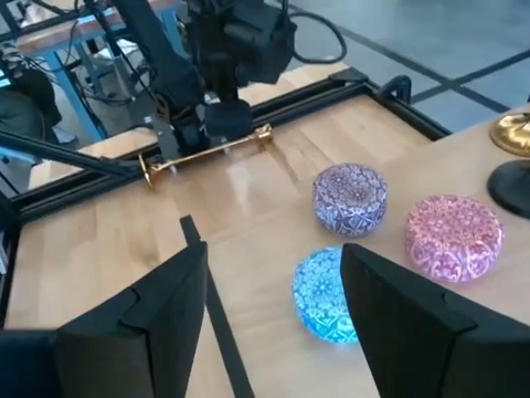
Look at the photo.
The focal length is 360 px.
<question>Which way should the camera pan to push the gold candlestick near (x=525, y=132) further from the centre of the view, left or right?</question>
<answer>left</answer>
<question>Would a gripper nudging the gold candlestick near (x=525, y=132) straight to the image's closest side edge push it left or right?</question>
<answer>right</answer>
